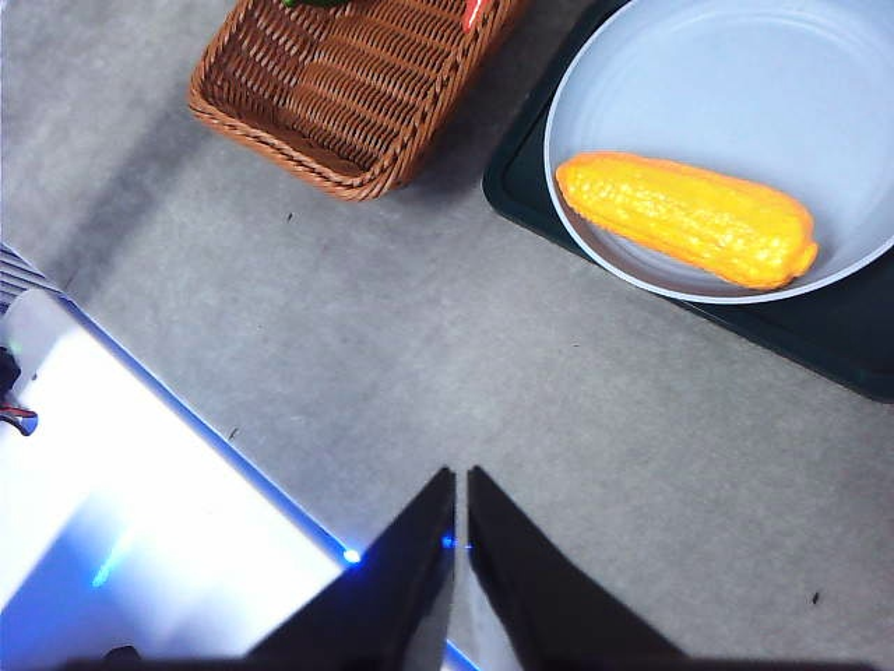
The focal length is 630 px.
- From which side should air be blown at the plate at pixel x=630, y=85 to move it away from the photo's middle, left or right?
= left
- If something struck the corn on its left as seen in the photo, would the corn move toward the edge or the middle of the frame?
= the edge
